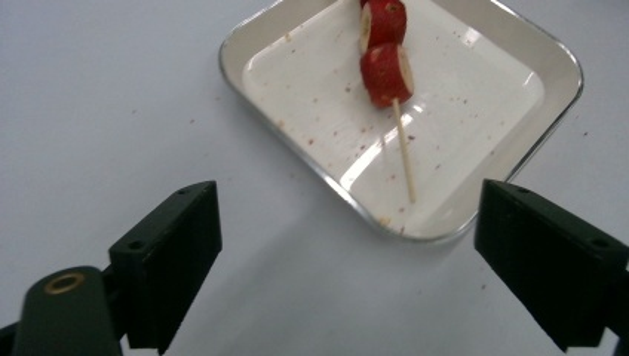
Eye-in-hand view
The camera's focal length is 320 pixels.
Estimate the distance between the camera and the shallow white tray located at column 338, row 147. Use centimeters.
16.3

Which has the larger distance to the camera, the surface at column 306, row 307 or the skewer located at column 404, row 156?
skewer located at column 404, row 156

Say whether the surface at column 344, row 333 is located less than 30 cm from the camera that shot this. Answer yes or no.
yes

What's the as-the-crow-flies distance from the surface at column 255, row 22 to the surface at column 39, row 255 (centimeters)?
15.3

